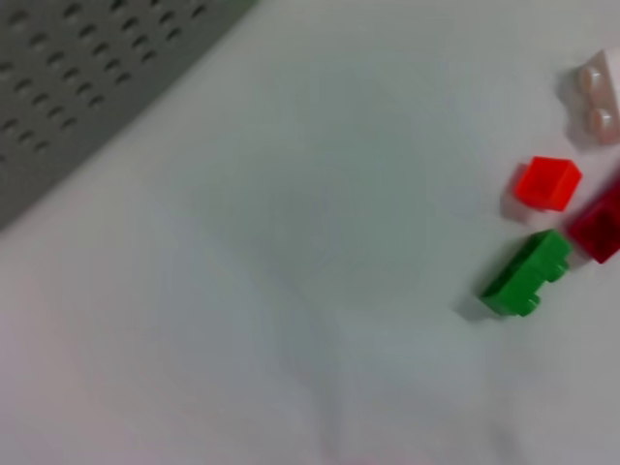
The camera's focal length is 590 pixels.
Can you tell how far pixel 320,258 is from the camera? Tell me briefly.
About 210 millimeters.
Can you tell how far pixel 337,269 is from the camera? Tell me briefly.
About 210 millimeters.
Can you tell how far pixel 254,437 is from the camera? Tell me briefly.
About 202 millimeters.
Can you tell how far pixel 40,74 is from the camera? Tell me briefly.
About 141 millimeters.
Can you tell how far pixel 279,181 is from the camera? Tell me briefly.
About 213 millimeters.
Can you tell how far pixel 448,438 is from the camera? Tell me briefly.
About 205 millimeters.
